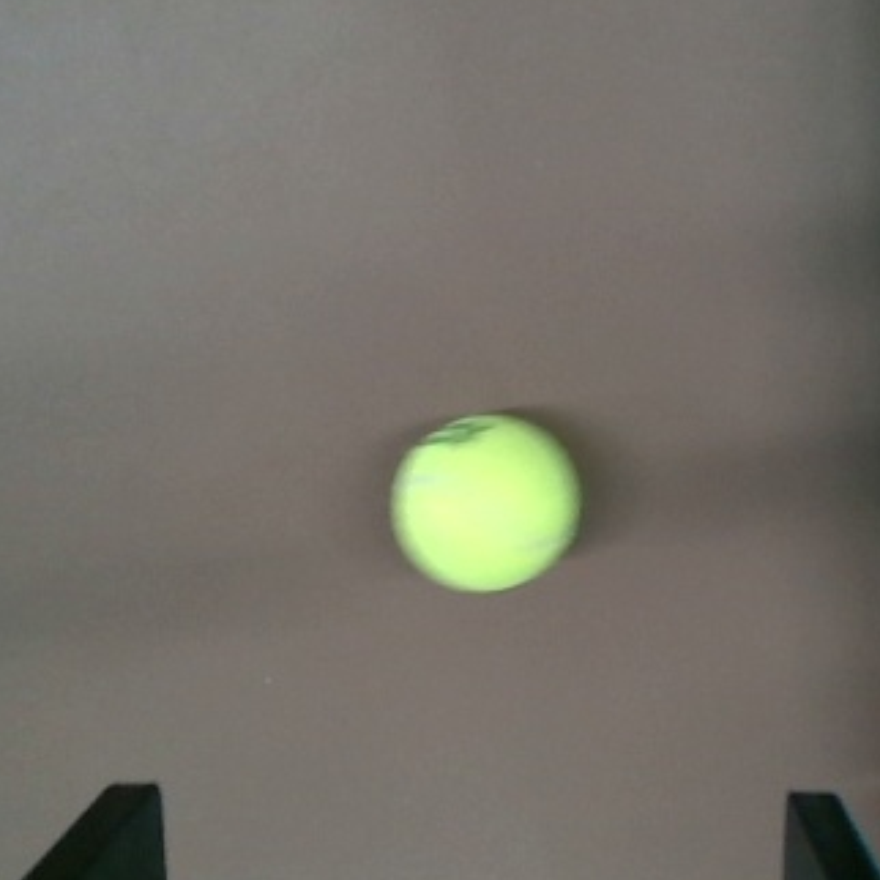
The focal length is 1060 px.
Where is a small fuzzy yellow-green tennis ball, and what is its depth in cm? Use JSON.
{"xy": [485, 504], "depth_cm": 38.8}
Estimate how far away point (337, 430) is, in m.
0.427
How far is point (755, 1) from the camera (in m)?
0.377
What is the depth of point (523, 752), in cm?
47.0
